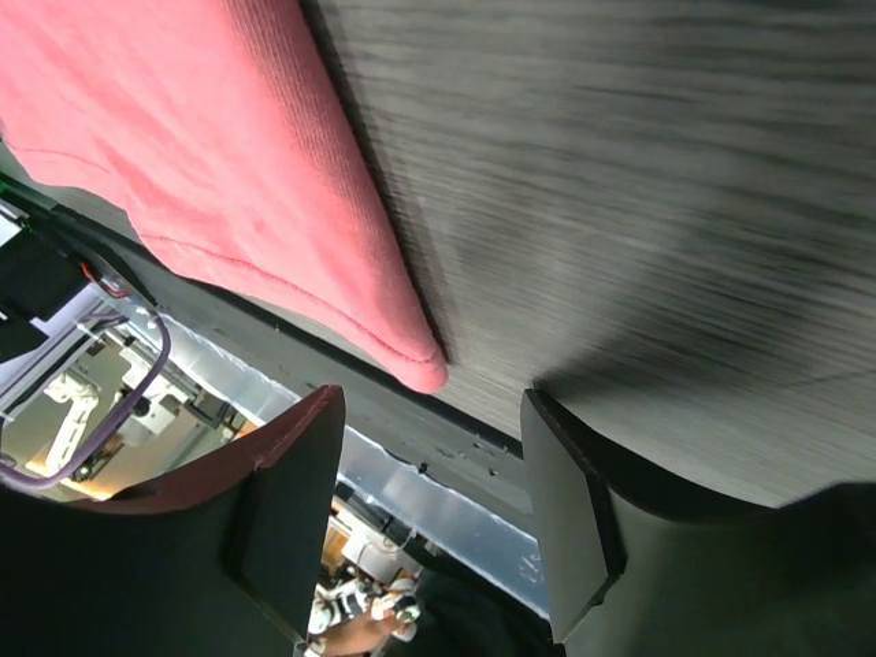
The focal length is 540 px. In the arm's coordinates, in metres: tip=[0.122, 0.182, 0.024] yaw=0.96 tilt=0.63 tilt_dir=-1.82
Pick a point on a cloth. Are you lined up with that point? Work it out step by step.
Cloth: at (193, 112)
Where the gripper would land, going straight down: (462, 349)
Error right in the picture ~ -0.071 m
Error up in the picture ~ 0.056 m
Picture right, in the arm's axes = (cos(yaw), sin(yaw)) = (cos(0.96), sin(0.96)) = (0.574, 0.819)
Picture up, in the arm's axes = (-sin(yaw), cos(yaw)) = (-0.819, 0.574)
Move = error right * picture right + error up * picture up = -0.071 * (0.574, 0.819) + 0.056 * (-0.819, 0.574) = (-0.087, -0.026) m
Target = tip + move = (0.122, 0.182) + (-0.087, -0.026) = (0.035, 0.156) m
Distance to move = sqrt((-0.087)**2 + (-0.026)**2) = 0.091 m
Lined up (within 0.02 m)? 0.091 >= 0.02, so no
